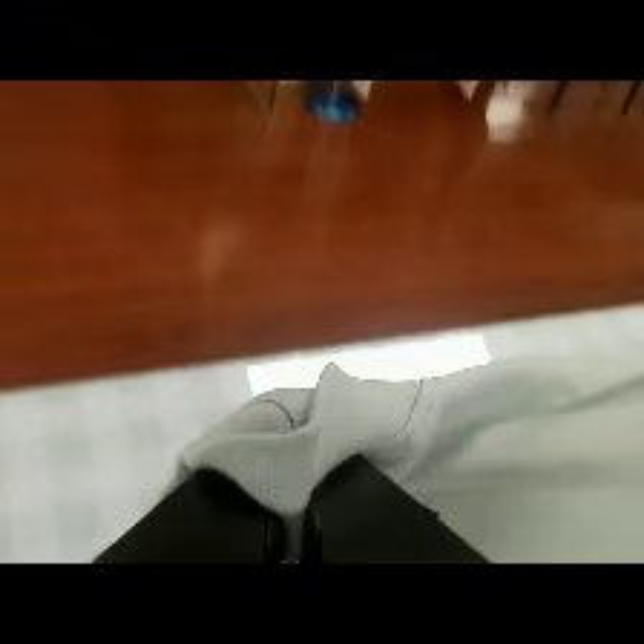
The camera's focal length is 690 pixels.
the surface at (99, 507) depth estimate ... 65.8 centimeters
deeper of the surface at (582, 346) and the surface at (125, 392) ... the surface at (582, 346)
the surface at (30, 547) z distance from camera ... 61.9 centimeters
d(the surface at (30, 547), the surface at (33, 498)) ... 4.8 centimeters
